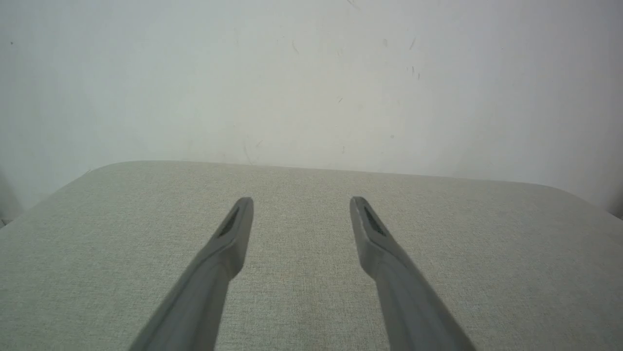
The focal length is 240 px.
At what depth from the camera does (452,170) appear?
691 millimetres

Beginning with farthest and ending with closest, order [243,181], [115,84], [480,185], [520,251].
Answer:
[115,84], [480,185], [243,181], [520,251]

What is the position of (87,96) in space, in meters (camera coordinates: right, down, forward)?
(-0.550, -0.222, 0.558)

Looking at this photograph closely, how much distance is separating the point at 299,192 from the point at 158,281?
0.22 m

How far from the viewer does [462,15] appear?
50.1 cm

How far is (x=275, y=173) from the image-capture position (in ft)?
1.47

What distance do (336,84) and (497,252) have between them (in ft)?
1.52

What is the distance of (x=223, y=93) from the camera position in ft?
1.86

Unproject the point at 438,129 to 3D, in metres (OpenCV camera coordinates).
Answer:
(0.340, -0.153, 0.628)

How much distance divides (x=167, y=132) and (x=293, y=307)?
23.31 inches

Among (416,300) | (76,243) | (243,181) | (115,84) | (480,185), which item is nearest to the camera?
(416,300)

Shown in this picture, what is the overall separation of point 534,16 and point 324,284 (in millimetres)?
741

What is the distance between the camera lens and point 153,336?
50 millimetres

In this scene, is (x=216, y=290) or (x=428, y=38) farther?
(x=428, y=38)

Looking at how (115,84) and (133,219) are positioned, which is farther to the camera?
(115,84)

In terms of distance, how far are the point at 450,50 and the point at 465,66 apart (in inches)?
2.22

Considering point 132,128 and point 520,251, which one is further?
point 132,128

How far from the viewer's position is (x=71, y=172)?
66.0cm

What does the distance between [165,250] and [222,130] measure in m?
0.42

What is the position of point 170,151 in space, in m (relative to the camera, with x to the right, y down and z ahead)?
(-0.383, -0.095, 0.640)

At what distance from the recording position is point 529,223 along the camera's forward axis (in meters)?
0.36

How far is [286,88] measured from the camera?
1.862 ft

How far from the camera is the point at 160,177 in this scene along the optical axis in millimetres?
413
